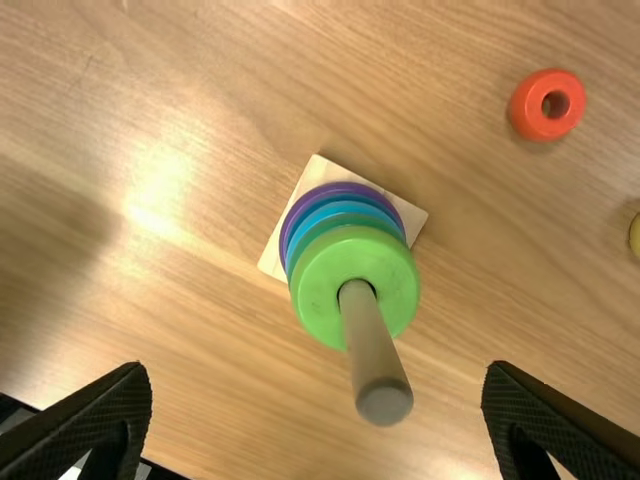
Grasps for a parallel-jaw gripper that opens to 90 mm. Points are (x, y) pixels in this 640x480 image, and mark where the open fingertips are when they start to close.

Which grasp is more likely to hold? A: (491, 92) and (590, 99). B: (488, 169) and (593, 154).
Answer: A

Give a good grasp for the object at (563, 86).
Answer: [[535, 54], [542, 158]]

